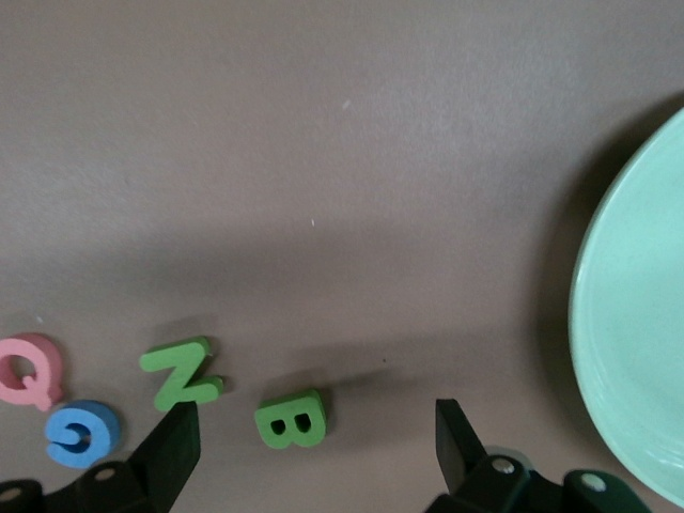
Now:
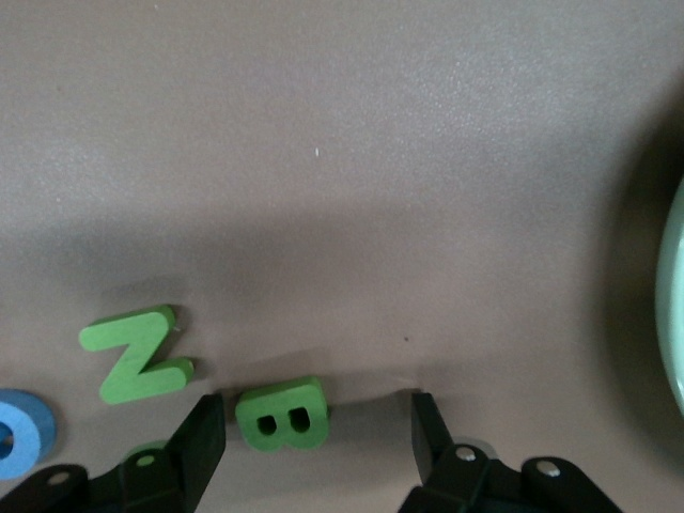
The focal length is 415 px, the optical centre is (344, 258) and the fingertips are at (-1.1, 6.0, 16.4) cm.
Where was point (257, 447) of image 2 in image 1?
[271, 444]
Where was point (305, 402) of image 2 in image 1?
[307, 409]
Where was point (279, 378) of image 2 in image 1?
[287, 391]
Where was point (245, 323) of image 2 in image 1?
[260, 347]
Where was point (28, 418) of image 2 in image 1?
[101, 422]
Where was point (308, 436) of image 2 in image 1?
[310, 435]
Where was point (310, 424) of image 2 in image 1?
[311, 426]
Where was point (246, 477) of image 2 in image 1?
[263, 467]
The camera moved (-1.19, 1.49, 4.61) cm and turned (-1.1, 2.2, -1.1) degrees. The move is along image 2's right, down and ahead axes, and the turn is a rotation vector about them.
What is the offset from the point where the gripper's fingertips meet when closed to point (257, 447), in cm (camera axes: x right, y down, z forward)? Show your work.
Match in image 1: (271, 444)
Lens distortion: small, but the shift is too small to rely on once the turn is undone
Estimated depth ≈ 14.7 cm
Right of the camera = (x - centre x) · depth / focal length = (257 - 344) · 14.7 / 415 = -3.1 cm
Down from the camera = (y - centre y) · depth / focal length = (447 - 258) · 14.7 / 415 = 6.7 cm
Offset = (right, down, depth) - fingertips = (-3.1, 6.7, 14.7) - (-1.1, 6.0, 16.4) = (-2.0, 0.7, -1.7) cm
Between the fingers? maybe
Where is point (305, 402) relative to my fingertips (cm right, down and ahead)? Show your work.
Match in image 1: (307, 409)
Lens distortion: small
Corrected for the turn = (307, 409) rotated by (1.1, -2.2, 1.1) degrees = (288, 400)
Disparity in x = 288 - 305 = -17 px
Pixels from centre = 288 - 344 = -56 px
Depth = (focal length · move right - pixels from centre · move ahead) / disparity = (415 · (-1.19) - (-56) · 4.61) / (-17) = (-493.85 - (-258.16)) / (-17) = -235.69 / (-17) = 13.9 cm
Right of the camera = (x - centre x) · depth / focal length = (305 - 344) · 13.9 / 415 = -1.3 cm
Down from the camera = (y - centre y) · depth / focal length = (402 - 258) · 13.9 / 415 = 4.8 cm
Offset = (right, down, depth) - fingertips = (-1.3, 4.8, 13.9) - (-1.1, 6.0, 16.4) = (-0.2, -1.2, -2.5) cm
Between the fingers? maybe
